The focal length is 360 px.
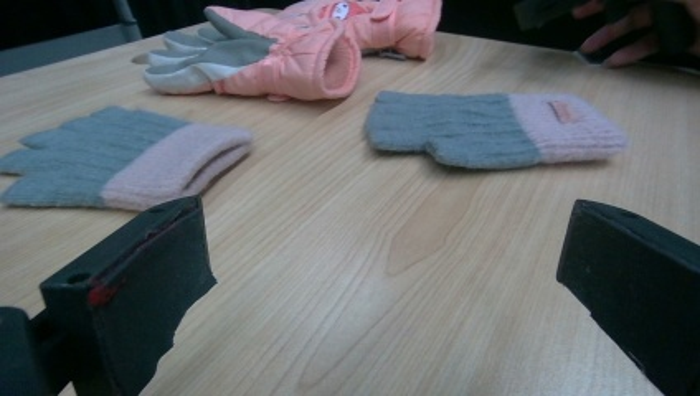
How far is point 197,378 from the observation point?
0.127 meters

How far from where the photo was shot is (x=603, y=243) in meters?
0.077

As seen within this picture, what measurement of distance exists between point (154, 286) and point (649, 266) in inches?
3.71

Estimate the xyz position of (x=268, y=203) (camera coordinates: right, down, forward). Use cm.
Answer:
(-4.6, 0.3, 20.2)

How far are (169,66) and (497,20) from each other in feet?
1.333

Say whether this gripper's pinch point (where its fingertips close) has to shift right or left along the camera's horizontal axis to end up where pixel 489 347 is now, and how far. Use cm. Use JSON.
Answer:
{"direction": "right", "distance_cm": 4.3}

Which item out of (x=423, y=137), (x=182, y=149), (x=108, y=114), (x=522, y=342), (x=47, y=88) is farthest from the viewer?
(x=47, y=88)

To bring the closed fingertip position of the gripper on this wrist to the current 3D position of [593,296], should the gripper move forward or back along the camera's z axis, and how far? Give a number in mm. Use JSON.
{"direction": "back", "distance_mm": 33}

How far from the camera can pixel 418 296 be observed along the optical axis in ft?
0.499

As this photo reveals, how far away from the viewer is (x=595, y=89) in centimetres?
31.1

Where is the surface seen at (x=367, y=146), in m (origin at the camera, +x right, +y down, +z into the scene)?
(0.012, -0.036, 0.247)

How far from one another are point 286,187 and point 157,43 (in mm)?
379

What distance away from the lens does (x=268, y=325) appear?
143 mm

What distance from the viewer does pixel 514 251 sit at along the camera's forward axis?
0.170 meters

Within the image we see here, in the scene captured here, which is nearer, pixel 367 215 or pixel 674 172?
pixel 367 215

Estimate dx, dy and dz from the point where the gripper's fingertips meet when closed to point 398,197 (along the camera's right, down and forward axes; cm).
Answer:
(1.8, -0.8, 9.0)

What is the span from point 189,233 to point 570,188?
205 mm

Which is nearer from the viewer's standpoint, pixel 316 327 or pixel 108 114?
pixel 316 327

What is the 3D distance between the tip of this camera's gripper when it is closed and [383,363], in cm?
5.5

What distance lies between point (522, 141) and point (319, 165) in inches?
5.07

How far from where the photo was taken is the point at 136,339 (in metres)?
0.064

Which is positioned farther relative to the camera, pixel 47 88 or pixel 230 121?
pixel 47 88

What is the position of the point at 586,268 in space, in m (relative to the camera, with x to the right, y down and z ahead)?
(0.054, 0.016, 0.082)

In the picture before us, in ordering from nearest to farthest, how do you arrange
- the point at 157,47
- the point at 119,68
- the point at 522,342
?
1. the point at 522,342
2. the point at 119,68
3. the point at 157,47

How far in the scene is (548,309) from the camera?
0.145 meters

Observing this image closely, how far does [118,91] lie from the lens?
338 millimetres

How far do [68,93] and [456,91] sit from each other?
1.193 feet
